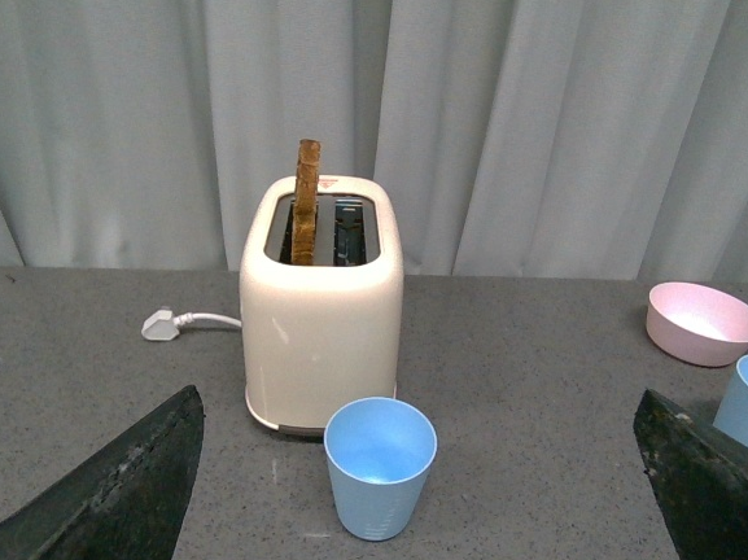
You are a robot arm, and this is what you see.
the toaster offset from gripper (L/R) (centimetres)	left: 4.4
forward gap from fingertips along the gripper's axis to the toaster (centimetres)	24.7
